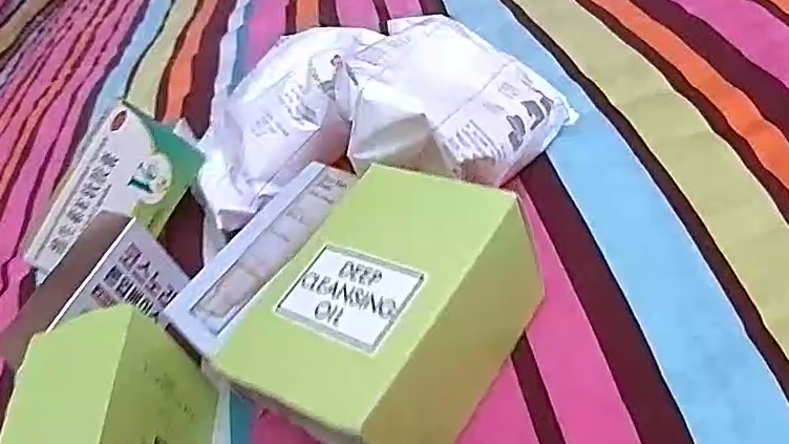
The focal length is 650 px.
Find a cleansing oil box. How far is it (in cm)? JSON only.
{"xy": [383, 321], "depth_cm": 16.5}
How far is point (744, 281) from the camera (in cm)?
18.7
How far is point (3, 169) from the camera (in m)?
0.457
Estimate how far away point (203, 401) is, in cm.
22.0
